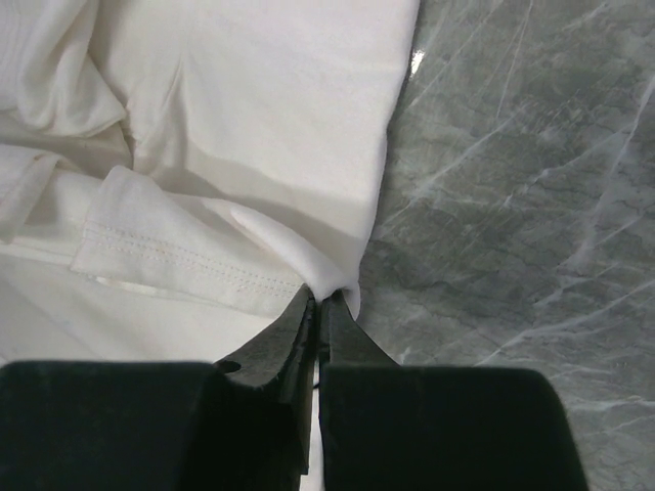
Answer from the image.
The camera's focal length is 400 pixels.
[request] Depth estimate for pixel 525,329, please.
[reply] Pixel 525,329 has a depth from the camera of 17.4 cm.
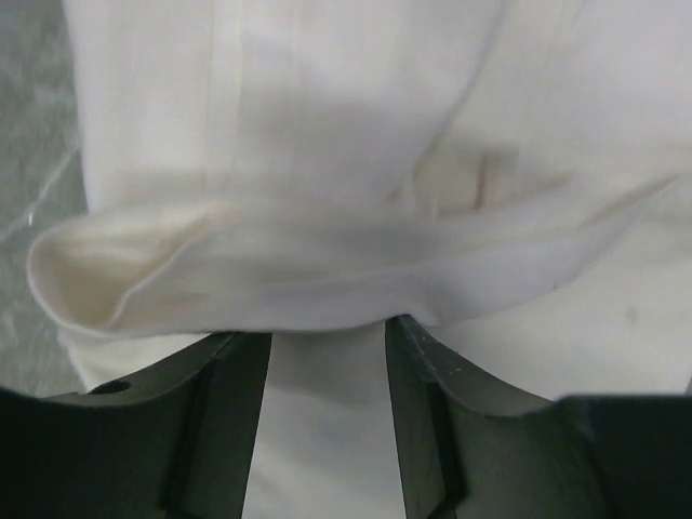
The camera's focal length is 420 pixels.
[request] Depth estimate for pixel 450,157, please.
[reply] Pixel 450,157 has a depth from the camera of 15.6 cm.
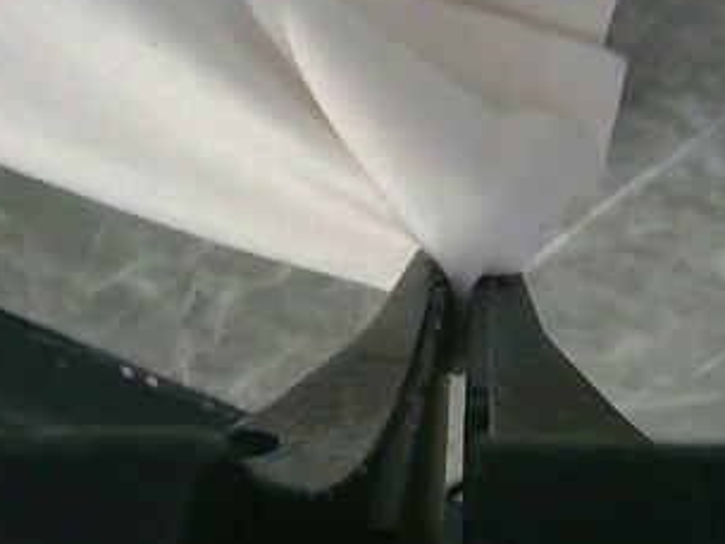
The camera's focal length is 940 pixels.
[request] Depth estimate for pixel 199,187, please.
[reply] Pixel 199,187 has a depth from the camera of 15.4 cm.
